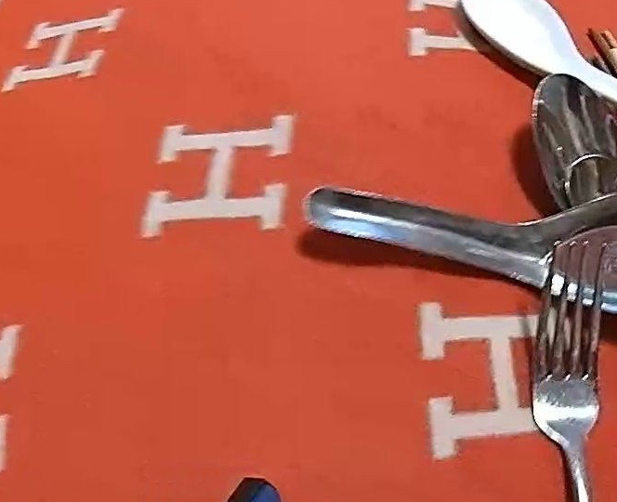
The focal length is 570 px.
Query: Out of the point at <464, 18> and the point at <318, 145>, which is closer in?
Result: the point at <318, 145>
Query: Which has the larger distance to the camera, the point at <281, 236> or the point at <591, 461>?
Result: the point at <281, 236>
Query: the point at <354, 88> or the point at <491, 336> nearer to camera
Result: the point at <491, 336>
